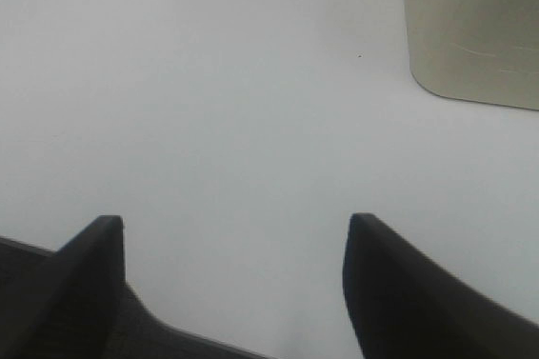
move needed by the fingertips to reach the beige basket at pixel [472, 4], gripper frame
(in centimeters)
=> 17.6 centimetres to the right, 3.0 centimetres up and 24.9 centimetres forward
